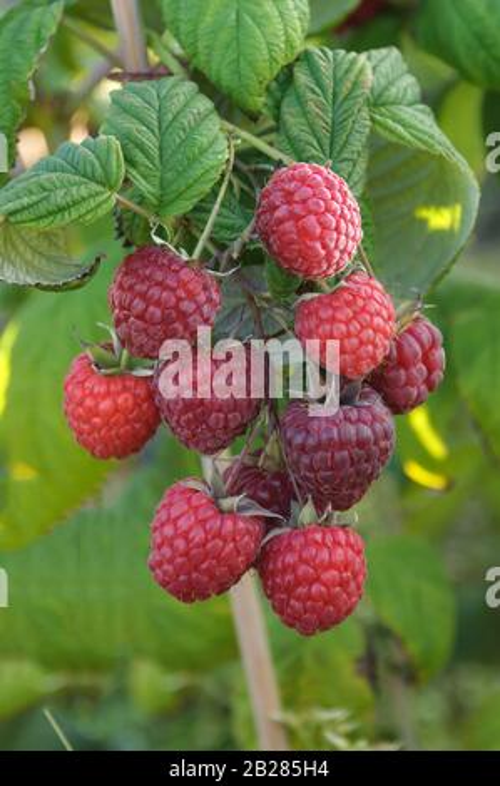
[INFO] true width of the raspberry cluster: 0.068 m
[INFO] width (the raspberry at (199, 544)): 0.020 m
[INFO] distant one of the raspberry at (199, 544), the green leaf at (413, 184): the green leaf
